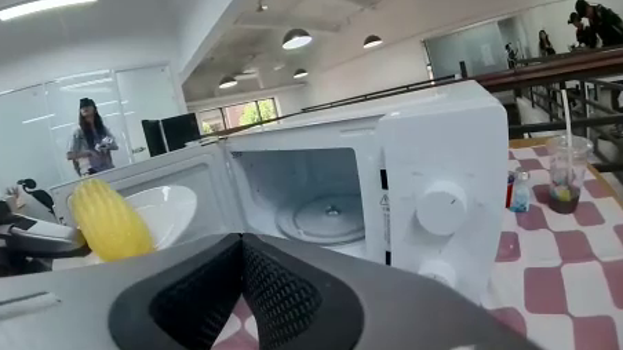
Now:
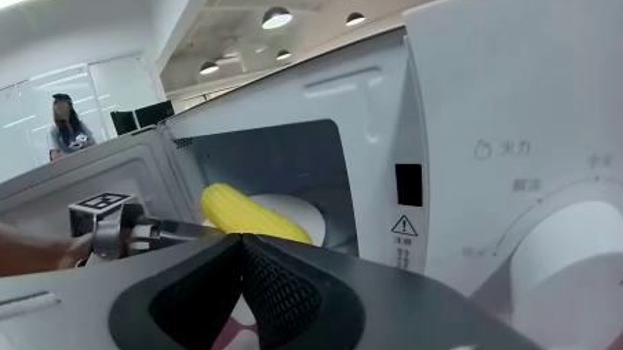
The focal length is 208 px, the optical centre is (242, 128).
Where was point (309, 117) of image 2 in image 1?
[336, 146]
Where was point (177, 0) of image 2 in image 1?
[205, 19]
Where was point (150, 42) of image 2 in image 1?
[176, 55]
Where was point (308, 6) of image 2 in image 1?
[327, 27]
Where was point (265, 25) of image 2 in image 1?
[285, 45]
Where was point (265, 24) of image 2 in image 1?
[285, 44]
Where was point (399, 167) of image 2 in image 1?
[382, 171]
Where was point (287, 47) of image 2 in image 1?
[304, 66]
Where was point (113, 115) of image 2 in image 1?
[144, 122]
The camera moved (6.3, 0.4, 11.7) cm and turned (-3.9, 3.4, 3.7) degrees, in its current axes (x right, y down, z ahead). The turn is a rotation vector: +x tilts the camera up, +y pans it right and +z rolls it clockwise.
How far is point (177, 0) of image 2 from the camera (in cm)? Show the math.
In image 1: (205, 19)
Lens distortion: too large to triangulate
Depth by eye ≈ 205.6 cm
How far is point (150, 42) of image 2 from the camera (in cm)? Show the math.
In image 1: (176, 55)
Lens distortion: too large to triangulate
Depth by eye ≈ 312.1 cm
